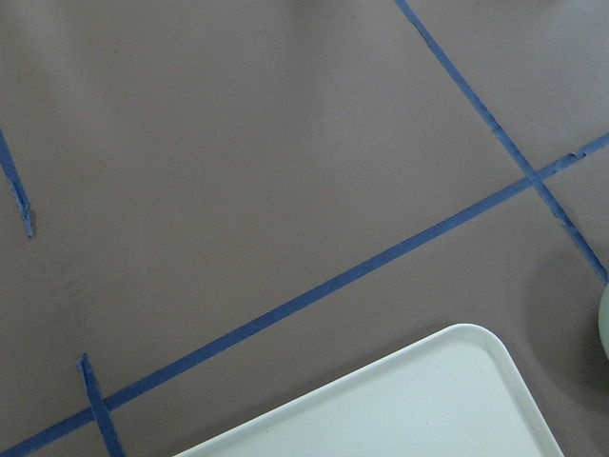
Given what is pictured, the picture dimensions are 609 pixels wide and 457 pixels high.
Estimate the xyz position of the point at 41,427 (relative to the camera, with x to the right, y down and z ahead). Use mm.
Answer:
(-187, 139, 312)

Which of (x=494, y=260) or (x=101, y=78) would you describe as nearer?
(x=494, y=260)

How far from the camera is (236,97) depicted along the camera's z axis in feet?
1.317

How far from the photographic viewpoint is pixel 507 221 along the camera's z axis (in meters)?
0.380

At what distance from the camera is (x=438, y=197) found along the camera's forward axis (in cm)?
38.3

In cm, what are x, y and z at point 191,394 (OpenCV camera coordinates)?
(-8.3, 12.0, 32.4)

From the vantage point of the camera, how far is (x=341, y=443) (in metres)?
0.318

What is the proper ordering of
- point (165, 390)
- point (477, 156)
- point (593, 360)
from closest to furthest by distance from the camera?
point (165, 390) → point (593, 360) → point (477, 156)

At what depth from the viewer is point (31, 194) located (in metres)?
0.363

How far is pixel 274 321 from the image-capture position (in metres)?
0.343

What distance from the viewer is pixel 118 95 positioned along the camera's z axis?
395mm

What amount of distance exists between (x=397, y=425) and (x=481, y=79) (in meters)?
0.320

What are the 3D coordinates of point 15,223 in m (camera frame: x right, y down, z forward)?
(-0.233, -0.006, 0.355)

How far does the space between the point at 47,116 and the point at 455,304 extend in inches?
15.01

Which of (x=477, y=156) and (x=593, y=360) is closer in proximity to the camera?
(x=593, y=360)

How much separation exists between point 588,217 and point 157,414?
0.388m

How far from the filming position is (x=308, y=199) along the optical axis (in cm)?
37.6

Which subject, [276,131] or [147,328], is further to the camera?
[276,131]

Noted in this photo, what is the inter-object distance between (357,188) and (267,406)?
188 mm

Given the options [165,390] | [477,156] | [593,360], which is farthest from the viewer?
[477,156]

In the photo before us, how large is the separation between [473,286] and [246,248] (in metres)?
0.187

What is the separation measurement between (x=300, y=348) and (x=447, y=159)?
21.0cm

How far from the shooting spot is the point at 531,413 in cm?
33.1
